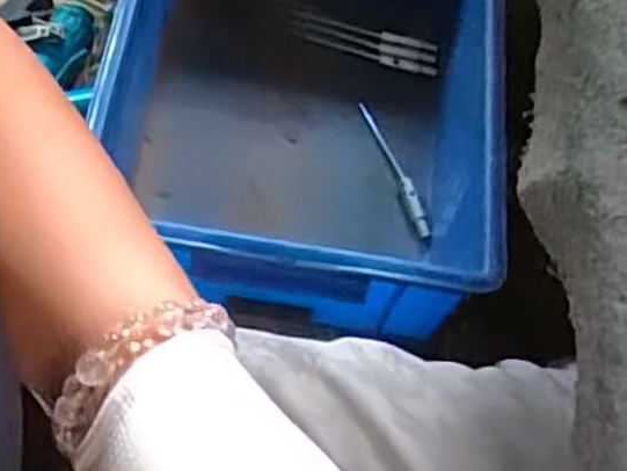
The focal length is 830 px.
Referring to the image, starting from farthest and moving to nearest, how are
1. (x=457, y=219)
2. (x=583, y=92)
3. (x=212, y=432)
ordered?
(x=457, y=219) > (x=583, y=92) > (x=212, y=432)

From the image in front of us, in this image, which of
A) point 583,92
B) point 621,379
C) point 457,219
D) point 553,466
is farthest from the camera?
point 457,219

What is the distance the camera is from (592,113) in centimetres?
33.1

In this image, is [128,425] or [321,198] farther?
[321,198]

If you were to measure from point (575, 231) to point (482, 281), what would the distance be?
167 millimetres

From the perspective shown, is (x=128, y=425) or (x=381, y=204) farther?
(x=381, y=204)

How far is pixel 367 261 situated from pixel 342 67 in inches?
11.30

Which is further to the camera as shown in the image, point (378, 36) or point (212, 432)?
point (378, 36)

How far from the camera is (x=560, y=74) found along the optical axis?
0.363 metres

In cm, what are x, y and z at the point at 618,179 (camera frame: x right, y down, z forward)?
(11.1, -2.1, 30.8)

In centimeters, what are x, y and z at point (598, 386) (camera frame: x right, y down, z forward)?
(9.4, 5.0, 27.8)

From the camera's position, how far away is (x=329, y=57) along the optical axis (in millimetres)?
720

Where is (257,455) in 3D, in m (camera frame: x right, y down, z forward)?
(-0.015, 0.059, 0.221)

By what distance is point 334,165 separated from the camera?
0.656 metres

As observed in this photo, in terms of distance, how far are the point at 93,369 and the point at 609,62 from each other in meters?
0.234

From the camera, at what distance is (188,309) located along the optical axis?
0.249 m

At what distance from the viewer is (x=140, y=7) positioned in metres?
0.688

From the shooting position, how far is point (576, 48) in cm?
35.4

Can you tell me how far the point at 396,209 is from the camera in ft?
2.132

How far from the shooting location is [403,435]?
0.399 metres

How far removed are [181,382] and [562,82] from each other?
221mm

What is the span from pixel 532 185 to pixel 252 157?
1.110ft

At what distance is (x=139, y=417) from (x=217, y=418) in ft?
0.070
